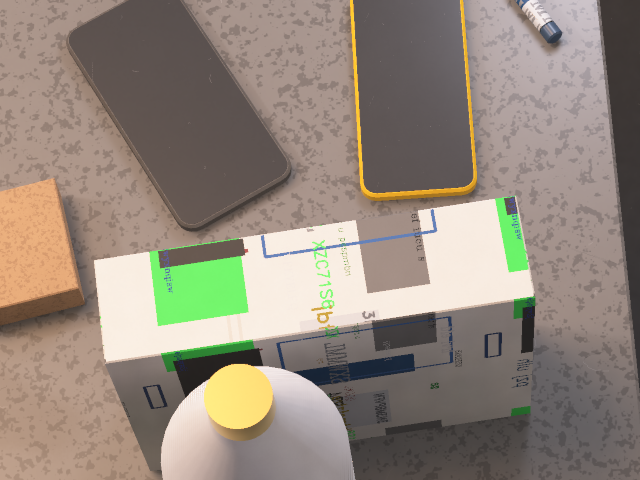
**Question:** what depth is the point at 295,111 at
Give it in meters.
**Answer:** About 1.40 m.

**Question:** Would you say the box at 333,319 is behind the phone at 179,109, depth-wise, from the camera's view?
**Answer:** No.

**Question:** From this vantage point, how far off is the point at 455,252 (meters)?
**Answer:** About 1.17 m.

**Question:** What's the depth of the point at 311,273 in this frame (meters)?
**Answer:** About 1.17 m.

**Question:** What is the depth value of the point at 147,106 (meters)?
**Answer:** About 1.40 m.

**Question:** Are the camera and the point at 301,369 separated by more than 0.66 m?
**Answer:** Yes.

